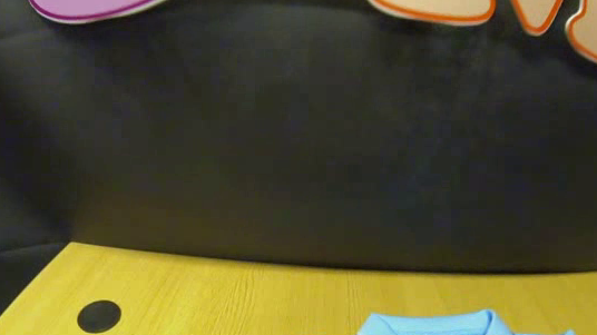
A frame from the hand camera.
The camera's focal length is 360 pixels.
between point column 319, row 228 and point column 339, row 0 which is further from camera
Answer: point column 319, row 228
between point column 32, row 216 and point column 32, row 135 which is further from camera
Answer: point column 32, row 216
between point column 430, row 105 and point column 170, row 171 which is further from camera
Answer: point column 170, row 171
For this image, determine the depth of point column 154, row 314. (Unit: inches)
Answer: 12.7
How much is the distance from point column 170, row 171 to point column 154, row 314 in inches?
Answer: 6.7
